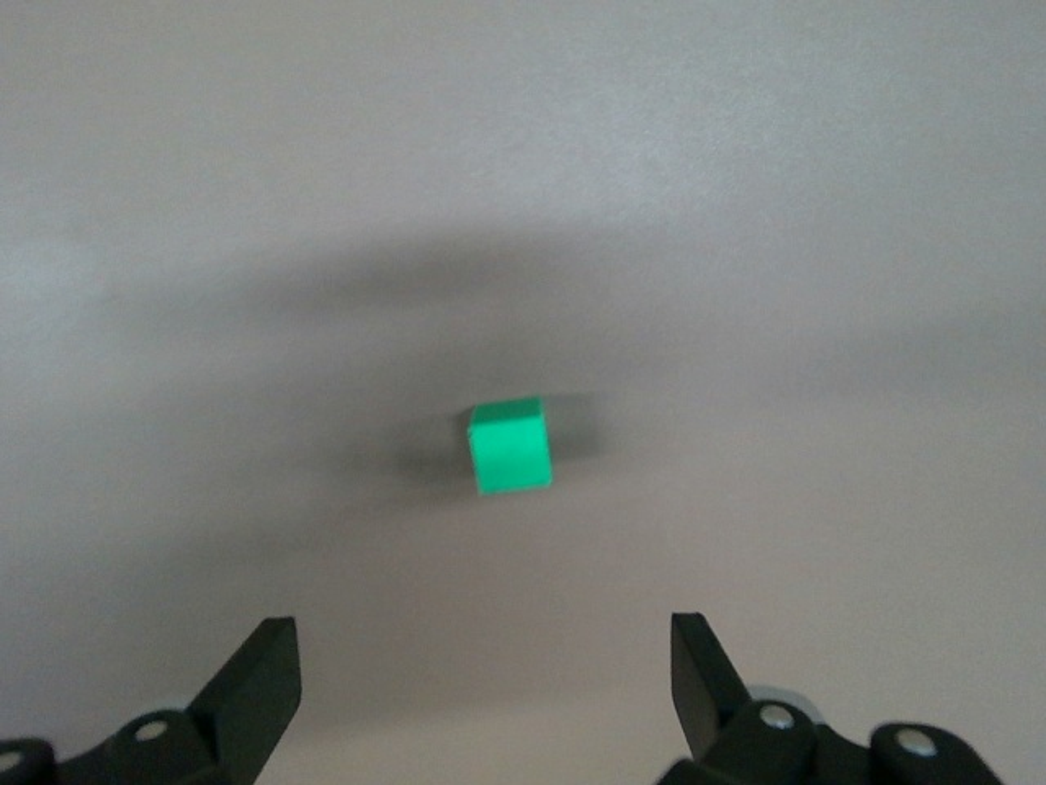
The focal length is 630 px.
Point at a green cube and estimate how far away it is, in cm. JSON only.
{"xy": [507, 429], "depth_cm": 29.6}
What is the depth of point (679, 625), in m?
0.137
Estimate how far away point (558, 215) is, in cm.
29.6
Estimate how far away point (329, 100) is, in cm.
28.2
